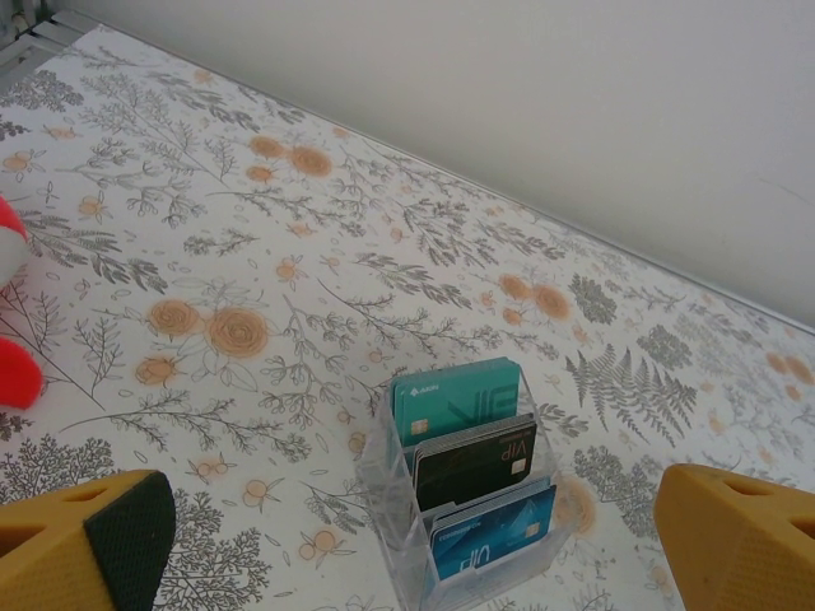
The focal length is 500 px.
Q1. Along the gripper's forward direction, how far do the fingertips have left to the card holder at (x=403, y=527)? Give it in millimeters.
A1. 123

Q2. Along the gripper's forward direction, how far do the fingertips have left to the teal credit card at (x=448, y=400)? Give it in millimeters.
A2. 171

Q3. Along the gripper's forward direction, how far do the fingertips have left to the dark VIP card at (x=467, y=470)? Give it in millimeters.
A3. 146

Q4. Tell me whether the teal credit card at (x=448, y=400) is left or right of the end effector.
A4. right

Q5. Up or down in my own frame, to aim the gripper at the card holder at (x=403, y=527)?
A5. down

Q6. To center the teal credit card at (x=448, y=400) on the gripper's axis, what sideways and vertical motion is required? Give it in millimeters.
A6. right 23; down 103

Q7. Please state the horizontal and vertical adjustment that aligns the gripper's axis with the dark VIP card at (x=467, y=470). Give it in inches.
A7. right 1.3; down 5.2

